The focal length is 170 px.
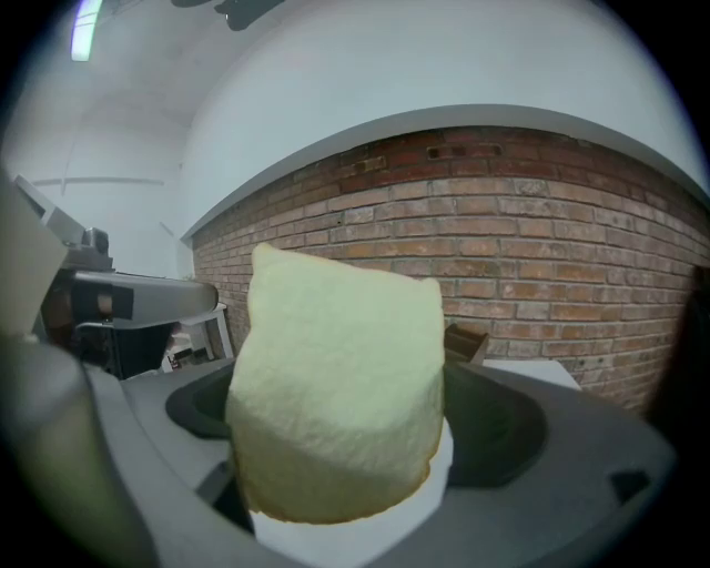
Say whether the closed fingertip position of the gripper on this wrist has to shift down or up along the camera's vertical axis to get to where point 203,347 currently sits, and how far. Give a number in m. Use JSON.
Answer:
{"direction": "down", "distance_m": 0.679}

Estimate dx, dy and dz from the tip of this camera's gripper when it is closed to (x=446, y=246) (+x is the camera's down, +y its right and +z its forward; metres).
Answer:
(-0.155, 0.282, 0.325)

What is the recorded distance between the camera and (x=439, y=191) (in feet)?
1.36

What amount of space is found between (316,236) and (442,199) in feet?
1.48

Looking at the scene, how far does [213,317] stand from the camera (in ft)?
3.31

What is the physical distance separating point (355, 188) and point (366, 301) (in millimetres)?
561

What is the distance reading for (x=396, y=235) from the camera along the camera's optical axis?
0.49m

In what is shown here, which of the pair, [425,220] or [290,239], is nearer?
[425,220]

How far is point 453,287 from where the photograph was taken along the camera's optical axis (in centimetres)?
43.8

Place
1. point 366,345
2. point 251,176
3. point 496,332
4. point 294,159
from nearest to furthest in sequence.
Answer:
1. point 366,345
2. point 496,332
3. point 294,159
4. point 251,176

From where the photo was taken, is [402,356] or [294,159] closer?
[402,356]

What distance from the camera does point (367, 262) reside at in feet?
1.80

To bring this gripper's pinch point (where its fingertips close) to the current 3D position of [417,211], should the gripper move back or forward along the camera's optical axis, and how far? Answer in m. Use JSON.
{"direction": "forward", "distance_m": 0.346}

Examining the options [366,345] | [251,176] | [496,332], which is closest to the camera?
[366,345]

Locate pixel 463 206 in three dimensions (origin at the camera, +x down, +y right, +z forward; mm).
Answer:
(-211, 317, 392)

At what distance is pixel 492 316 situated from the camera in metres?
0.39

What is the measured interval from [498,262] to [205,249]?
1.92 metres

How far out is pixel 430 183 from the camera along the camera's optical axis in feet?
1.38

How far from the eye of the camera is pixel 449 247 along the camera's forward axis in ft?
1.40

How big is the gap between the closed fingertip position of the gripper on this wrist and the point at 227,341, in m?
1.46

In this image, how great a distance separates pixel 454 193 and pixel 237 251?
3.697 feet

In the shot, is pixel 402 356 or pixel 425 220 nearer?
pixel 402 356

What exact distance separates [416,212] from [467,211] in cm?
14.6

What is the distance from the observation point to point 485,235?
1.236 ft

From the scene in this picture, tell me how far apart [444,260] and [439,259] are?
0.043 feet

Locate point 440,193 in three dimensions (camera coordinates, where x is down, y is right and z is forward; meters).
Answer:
(-0.256, 0.262, 0.414)

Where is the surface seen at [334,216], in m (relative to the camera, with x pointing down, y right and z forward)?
(-0.239, -0.055, 0.583)
